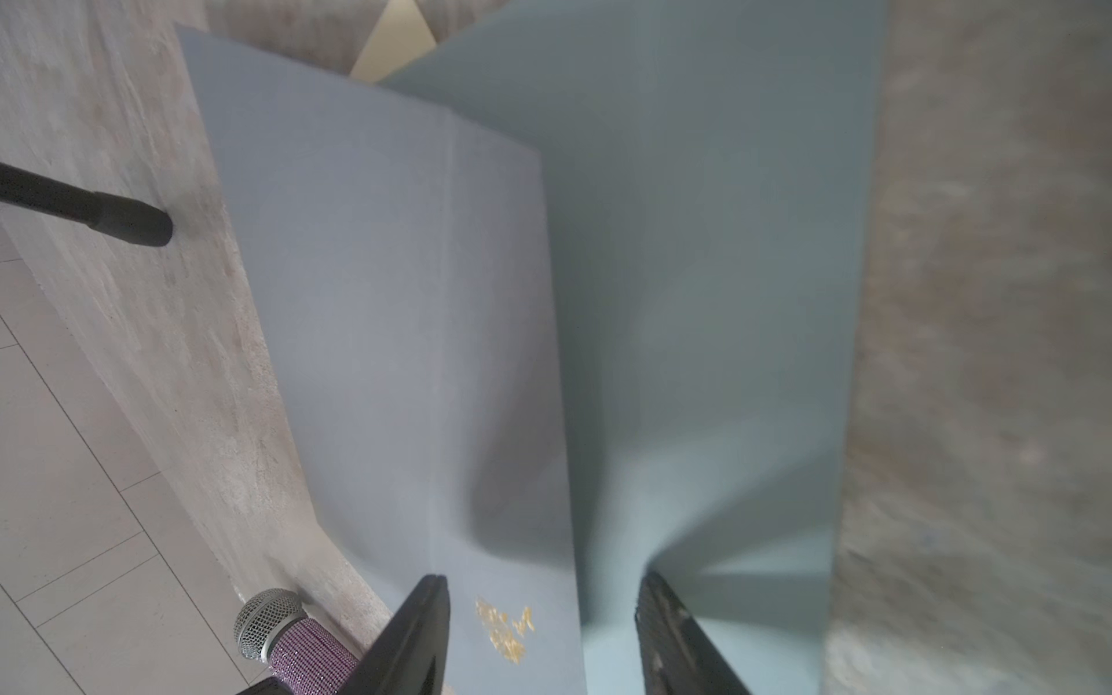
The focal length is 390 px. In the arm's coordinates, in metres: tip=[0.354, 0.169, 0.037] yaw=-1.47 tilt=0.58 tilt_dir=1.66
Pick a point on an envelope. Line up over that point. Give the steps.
Envelope: at (372, 302)
Where the gripper would land: (581, 529)
Offset right in the picture ≈ -0.057 m
Offset up in the picture ≈ 0.056 m
Picture right, in the arm's axes = (cos(yaw), sin(yaw)) = (cos(-1.47), sin(-1.47)) = (0.101, -0.995)
Picture up, in the arm's axes = (-sin(yaw), cos(yaw)) = (0.995, 0.101)
Move = offset right * picture right + offset up * picture up = -0.057 * (0.101, -0.995) + 0.056 * (0.995, 0.101) = (0.050, 0.062) m
New position = tip + move = (0.354, 0.169) + (0.050, 0.062) = (0.404, 0.231) m
Length of the move = sqrt(0.050^2 + 0.062^2) = 0.080 m
Lined up before moving (within 0.02 m)? 0.080 >= 0.02, so no
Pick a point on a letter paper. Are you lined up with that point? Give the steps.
Letter paper: at (710, 302)
Where the gripper would land: (581, 529)
Offset right in the picture ≈ 0.023 m
Offset up in the picture ≈ 0.067 m
Picture right, in the arm's axes = (cos(yaw), sin(yaw)) = (cos(-1.47), sin(-1.47)) = (0.101, -0.995)
Picture up, in the arm's axes = (-sin(yaw), cos(yaw)) = (0.995, 0.101)
Move = offset right * picture right + offset up * picture up = 0.023 * (0.101, -0.995) + 0.067 * (0.995, 0.101) = (0.069, -0.016) m
New position = tip + move = (0.354, 0.169) + (0.069, -0.016) = (0.423, 0.153) m
Length of the move = sqrt(0.069^2 + (-0.016)^2) = 0.071 m
Lined up (within 0.02 m)? 0.071 >= 0.02, so no
